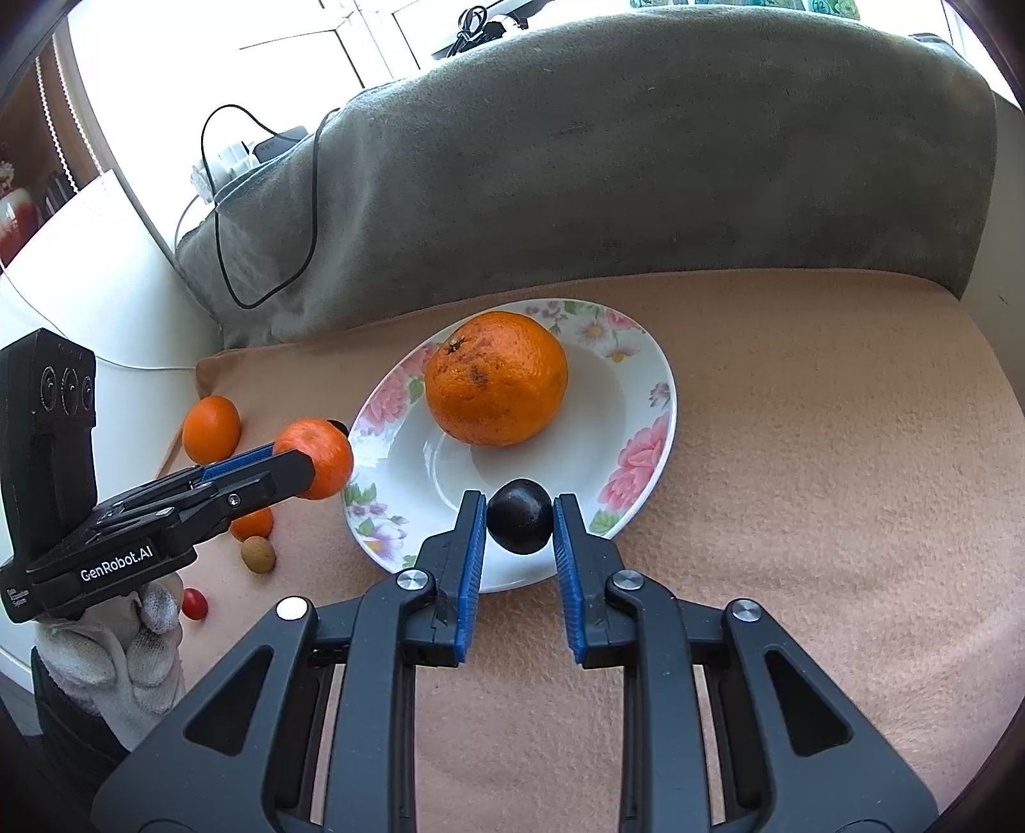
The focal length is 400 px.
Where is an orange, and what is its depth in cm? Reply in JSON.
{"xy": [496, 379], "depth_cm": 17.3}
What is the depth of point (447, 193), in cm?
22.2
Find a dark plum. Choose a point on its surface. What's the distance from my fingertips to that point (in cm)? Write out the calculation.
Where the fingertips would meet: pixel (518, 513), depth ~ 12.9 cm
Dark plum: pixel (519, 525), depth ~ 11.5 cm
Forward = object depth - fingertip depth = 11.5 - 12.9 = -1.4 cm
Right of the fingertips ~ 0.0 cm
Down from the fingertips ~ 0.0 cm
Straight-line distance = sqrt(forward**2 + right**2 + down**2) = sqrt((-1.4)**2 + 0.0**2 + 0.0**2) = 1.4 cm
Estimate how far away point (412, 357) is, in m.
0.253
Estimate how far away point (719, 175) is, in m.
0.177
